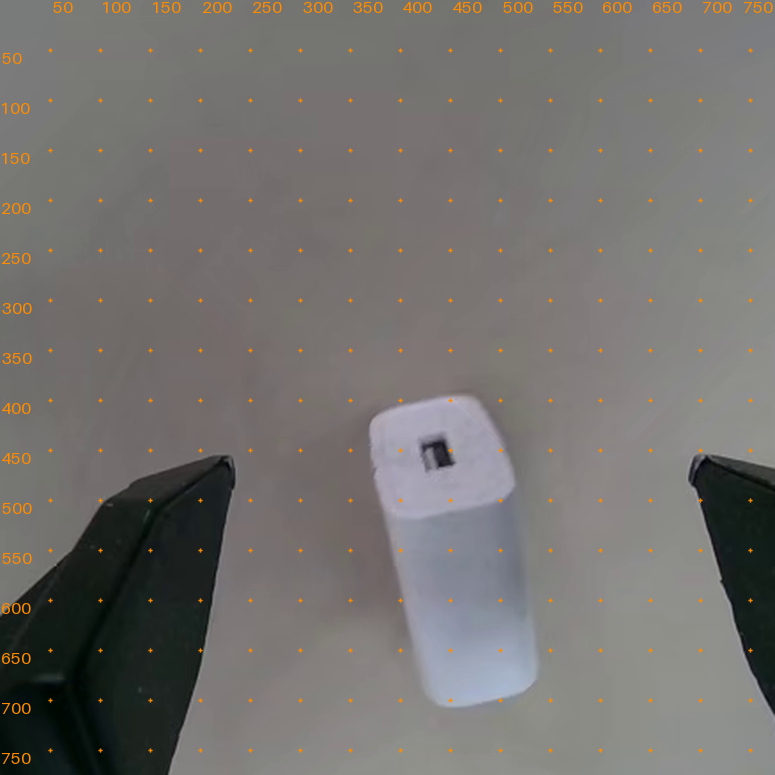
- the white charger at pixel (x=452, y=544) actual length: 51 mm
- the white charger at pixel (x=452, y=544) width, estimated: 19 mm
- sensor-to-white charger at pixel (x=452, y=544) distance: 100 mm
